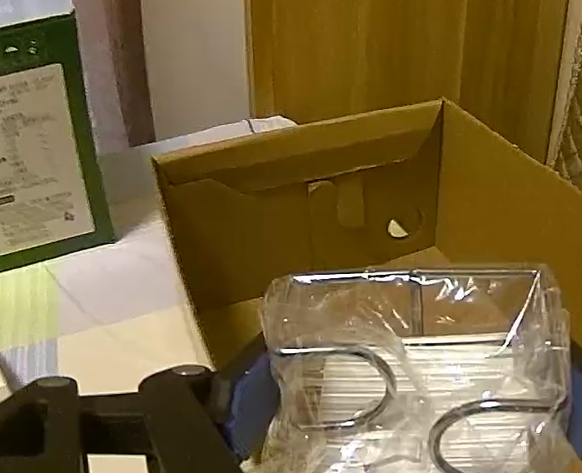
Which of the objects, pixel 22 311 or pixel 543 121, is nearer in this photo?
pixel 22 311

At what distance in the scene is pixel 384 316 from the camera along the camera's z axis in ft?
0.488

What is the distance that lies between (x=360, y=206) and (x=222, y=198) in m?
0.102

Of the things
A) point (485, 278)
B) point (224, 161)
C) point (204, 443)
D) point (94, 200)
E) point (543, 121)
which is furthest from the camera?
point (543, 121)

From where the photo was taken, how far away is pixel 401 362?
0.140 meters

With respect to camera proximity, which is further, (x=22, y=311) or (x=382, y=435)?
(x=22, y=311)

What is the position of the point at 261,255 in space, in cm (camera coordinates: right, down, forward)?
(-2.1, 1.3, 43.8)

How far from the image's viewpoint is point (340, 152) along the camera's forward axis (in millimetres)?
412

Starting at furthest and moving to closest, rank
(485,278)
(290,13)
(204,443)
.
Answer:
(290,13)
(485,278)
(204,443)

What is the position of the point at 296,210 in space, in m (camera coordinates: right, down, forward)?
(0.004, -0.018, 0.427)

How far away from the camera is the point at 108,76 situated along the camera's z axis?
1399 millimetres

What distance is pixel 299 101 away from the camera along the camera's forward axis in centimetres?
73.5

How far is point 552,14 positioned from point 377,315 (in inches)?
33.32

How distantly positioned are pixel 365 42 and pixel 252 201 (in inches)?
15.73

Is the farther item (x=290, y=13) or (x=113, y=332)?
(x=290, y=13)

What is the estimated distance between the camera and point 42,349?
0.426 meters

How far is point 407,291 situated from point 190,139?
1.857 ft

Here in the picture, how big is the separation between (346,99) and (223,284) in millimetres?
396

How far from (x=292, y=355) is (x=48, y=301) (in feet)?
1.263

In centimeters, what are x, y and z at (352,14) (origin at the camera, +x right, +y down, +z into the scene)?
(6.8, -26.3, 70.4)

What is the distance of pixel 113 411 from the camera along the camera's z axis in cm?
9.5

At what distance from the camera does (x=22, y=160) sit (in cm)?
46.2

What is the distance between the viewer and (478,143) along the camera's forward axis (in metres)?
0.395
